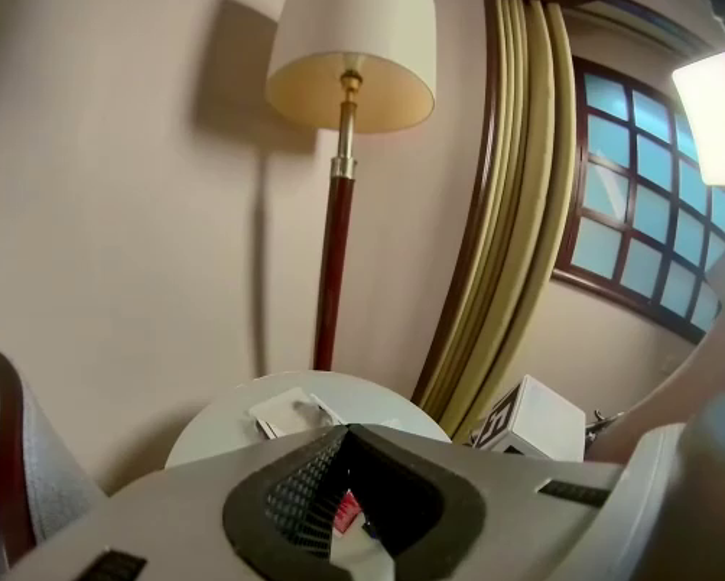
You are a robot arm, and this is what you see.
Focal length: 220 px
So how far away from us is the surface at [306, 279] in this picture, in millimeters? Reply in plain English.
Relative to the camera, the surface at [306, 279] sits at a depth of 957 mm.

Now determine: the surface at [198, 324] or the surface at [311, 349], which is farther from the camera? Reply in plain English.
In terms of distance to the camera, between the surface at [198, 324] and the surface at [311, 349] the larger belongs to the surface at [311, 349].

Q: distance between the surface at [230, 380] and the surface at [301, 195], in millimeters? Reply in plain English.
Taking depth into account, the surface at [230, 380] and the surface at [301, 195] are 746 mm apart.

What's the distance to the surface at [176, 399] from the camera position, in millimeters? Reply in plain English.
The camera is separated from the surface at [176, 399] by 489 mm.

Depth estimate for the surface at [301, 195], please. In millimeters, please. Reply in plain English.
The surface at [301, 195] is at a depth of 783 mm.

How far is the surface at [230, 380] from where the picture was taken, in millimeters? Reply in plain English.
The surface at [230, 380] has a depth from the camera of 679 mm.

